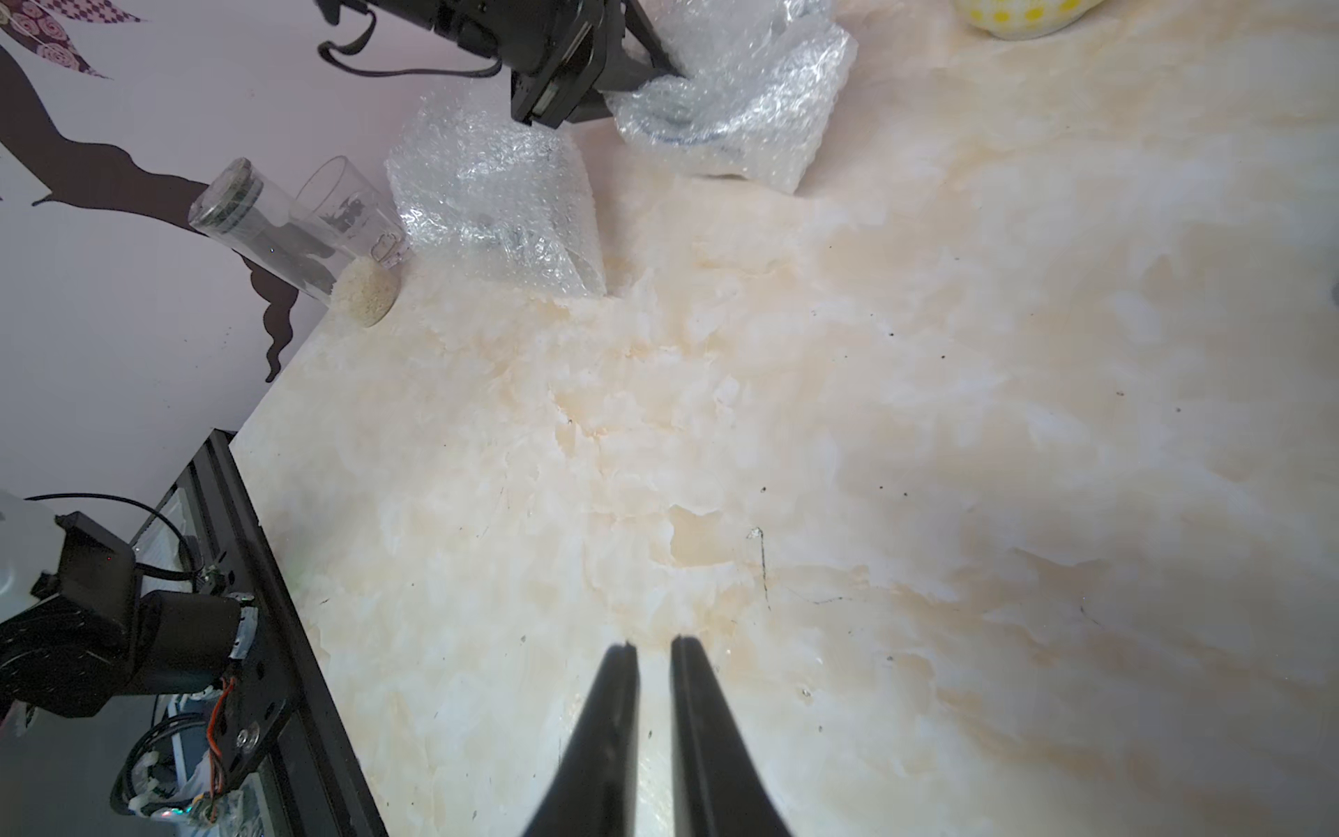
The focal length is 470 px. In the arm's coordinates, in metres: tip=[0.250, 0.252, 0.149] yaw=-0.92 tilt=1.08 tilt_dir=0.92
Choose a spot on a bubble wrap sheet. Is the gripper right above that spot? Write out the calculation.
Bubble wrap sheet: at (490, 184)
Spot straight below the gripper: (797, 697)
Gap right in the image ≈ -0.160 m
Gap up in the image ≈ 0.304 m
Image right, in the arm's axes = (cos(yaw), sin(yaw)) = (cos(-0.92), sin(-0.92)) = (0.606, -0.796)
Image up, in the arm's axes = (-sin(yaw), cos(yaw)) = (0.796, 0.606)
Move = gap right × image right + gap up × image up = -0.160 × (0.606, -0.796) + 0.304 × (0.796, 0.606) = (0.145, 0.312) m
Target = tip + move = (0.250, 0.252) + (0.145, 0.312) = (0.395, 0.564) m
Length of the move = √(0.145² + 0.312²) = 0.344 m
Lined up (within 0.02 m)? 0.344 ≥ 0.02, so no
